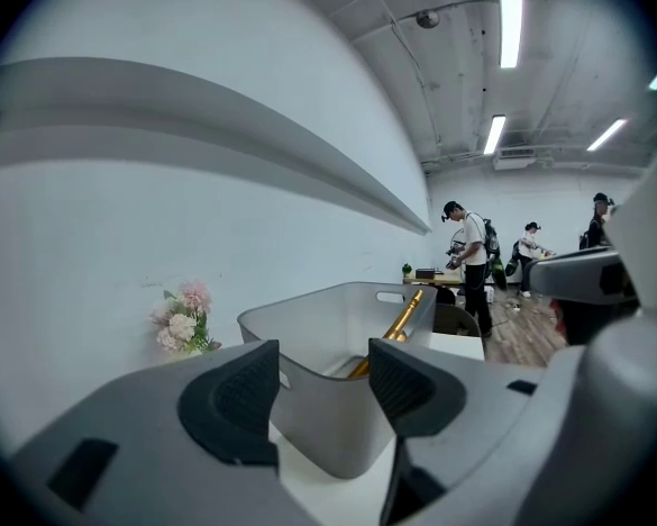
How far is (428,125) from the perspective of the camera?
7.018ft

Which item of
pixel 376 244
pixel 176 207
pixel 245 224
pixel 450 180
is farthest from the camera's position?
pixel 450 180

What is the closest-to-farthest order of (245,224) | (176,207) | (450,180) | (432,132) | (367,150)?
(176,207) < (245,224) < (367,150) < (432,132) < (450,180)

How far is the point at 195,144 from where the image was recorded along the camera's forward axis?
323 millimetres

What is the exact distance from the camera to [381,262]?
1.359 metres

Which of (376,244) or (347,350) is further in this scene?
(376,244)

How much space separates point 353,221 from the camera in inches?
38.89

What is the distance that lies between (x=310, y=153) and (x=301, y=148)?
0.152ft

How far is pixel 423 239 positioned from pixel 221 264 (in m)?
3.915

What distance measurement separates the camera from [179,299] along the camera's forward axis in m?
0.247

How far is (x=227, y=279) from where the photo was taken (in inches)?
16.93

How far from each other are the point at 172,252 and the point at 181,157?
0.808 ft

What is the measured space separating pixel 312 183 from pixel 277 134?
0.276m

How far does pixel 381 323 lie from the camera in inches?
18.08

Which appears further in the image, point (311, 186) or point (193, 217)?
point (311, 186)

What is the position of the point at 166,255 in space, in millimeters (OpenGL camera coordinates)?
(-380, 12, -305)

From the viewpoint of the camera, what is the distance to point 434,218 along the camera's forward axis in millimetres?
4046

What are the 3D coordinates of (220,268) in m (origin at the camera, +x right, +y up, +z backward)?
(-0.293, -0.017, -0.414)

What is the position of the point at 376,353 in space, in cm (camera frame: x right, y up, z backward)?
(2.7, -5.1, -8.7)

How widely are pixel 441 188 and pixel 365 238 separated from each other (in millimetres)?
4285

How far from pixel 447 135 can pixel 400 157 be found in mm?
2407

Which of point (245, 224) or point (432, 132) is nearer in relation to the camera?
point (245, 224)

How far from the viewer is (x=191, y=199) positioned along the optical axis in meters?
0.340
